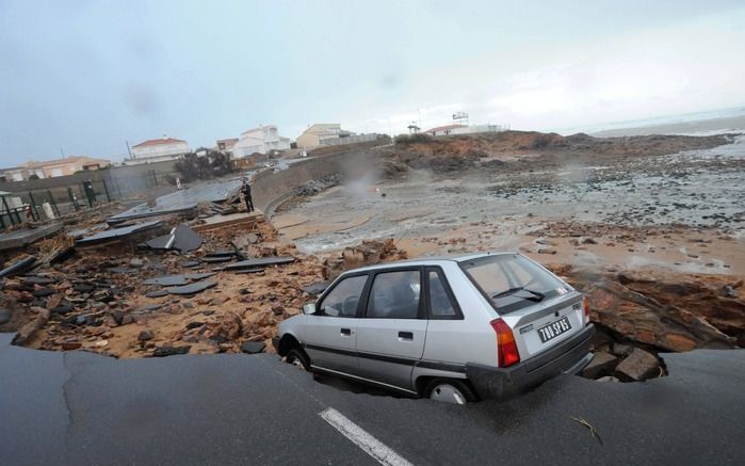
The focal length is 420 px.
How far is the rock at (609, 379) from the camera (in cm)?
401.8
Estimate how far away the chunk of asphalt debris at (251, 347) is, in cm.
587.5
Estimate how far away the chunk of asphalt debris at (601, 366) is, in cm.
420.7
